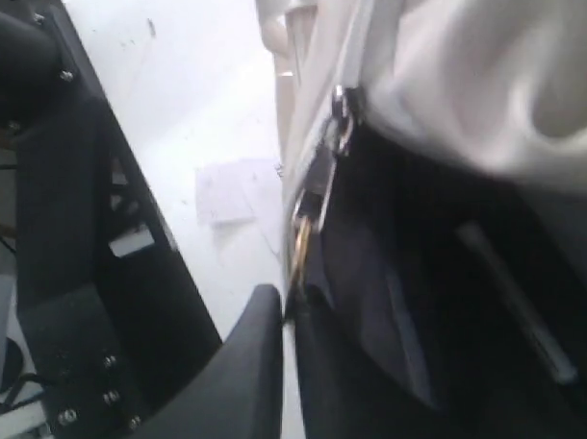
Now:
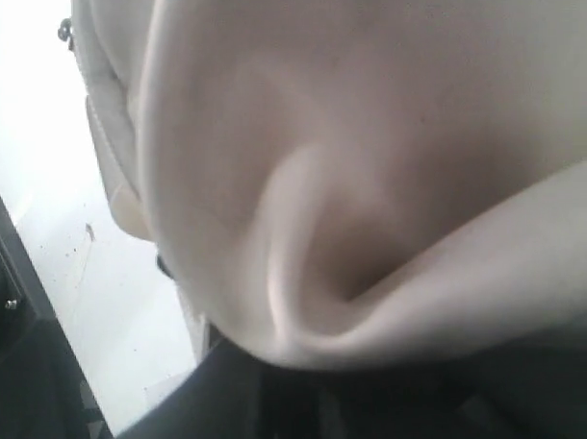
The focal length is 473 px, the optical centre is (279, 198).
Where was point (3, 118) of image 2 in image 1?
out of view
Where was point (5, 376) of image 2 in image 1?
[51, 138]
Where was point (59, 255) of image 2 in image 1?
[114, 42]
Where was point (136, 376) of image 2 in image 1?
[184, 162]
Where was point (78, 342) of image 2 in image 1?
[128, 124]
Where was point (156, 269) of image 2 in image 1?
[216, 78]
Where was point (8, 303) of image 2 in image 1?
[63, 73]
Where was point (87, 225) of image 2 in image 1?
[148, 20]
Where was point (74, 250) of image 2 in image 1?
[132, 41]
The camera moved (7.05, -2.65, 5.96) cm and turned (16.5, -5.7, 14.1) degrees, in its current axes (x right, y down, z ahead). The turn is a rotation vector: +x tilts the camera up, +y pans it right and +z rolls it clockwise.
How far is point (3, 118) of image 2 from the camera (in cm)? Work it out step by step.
In image 1: out of view, so can't triangulate
Depth ≈ 53.0 cm
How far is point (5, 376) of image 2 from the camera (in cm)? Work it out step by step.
In image 1: (51, 138)
Lens distortion: small
Corrected for the turn = (51, 138) rotated by (-16.5, 5.7, -14.1) degrees = (111, 325)
Parallax in x = 111 − 5 = 106 px
Pixels from centre = 111 − 279 = -168 px
Depth = (focal length × move right − pixels from centre × move ahead) / parallax = (473 × 7.05 − (-168) × 5.96) / 106 = (3334.65 − (-1001.28)) / 106 = 4335.93 / 106 = 40.9 cm
